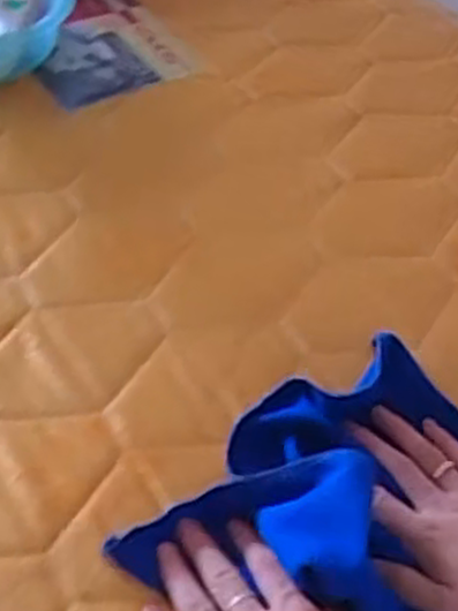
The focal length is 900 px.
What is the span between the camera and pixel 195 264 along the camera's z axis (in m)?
0.755

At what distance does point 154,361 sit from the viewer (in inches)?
26.20

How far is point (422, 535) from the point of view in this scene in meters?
0.565

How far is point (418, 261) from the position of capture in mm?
742

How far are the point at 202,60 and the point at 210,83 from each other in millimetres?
41

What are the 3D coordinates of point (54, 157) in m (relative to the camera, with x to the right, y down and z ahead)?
(-0.157, -0.135, 0.835)

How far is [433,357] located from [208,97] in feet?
1.260

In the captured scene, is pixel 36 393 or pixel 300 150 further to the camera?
pixel 300 150

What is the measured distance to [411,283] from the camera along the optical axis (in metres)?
0.728

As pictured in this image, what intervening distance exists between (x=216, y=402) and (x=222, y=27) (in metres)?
0.518

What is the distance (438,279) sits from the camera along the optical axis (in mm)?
729

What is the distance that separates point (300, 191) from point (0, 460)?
353mm

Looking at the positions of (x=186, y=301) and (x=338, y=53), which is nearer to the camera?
(x=186, y=301)

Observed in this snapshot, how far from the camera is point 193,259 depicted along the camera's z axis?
0.758m

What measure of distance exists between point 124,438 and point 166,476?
41mm

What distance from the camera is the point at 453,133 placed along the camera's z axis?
2.824 feet

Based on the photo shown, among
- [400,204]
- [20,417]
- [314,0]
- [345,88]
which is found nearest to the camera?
[20,417]

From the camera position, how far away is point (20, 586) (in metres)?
0.556

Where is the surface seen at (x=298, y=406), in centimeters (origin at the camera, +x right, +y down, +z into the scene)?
(4.7, 6.8, 61.3)

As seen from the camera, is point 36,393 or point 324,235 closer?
point 36,393

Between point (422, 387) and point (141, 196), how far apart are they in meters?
0.311

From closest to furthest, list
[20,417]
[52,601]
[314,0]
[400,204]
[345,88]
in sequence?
1. [52,601]
2. [20,417]
3. [400,204]
4. [345,88]
5. [314,0]

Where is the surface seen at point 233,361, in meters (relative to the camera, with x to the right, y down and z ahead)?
(0.004, 0.041, 0.679)
